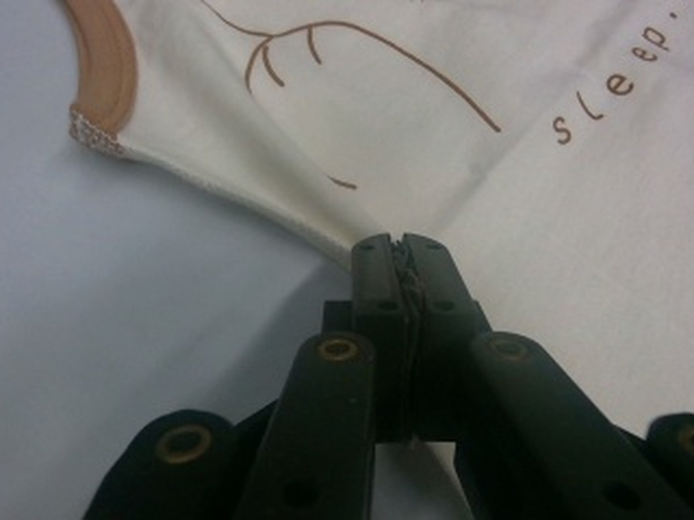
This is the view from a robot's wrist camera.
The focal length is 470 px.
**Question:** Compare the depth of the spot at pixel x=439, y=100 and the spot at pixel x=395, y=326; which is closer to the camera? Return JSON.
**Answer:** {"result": "spot at pixel x=395, y=326"}

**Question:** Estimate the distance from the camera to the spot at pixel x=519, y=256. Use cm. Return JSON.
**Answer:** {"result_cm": 11.6}

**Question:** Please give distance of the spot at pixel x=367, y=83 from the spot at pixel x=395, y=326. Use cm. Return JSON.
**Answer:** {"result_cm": 8.4}

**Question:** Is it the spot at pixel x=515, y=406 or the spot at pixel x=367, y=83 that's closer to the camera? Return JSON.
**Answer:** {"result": "spot at pixel x=515, y=406"}

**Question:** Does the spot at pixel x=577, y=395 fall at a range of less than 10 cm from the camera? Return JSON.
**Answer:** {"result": true}

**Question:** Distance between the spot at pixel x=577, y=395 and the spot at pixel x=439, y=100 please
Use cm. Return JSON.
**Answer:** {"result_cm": 9.6}

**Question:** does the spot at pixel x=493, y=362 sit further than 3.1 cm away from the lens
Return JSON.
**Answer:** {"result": true}

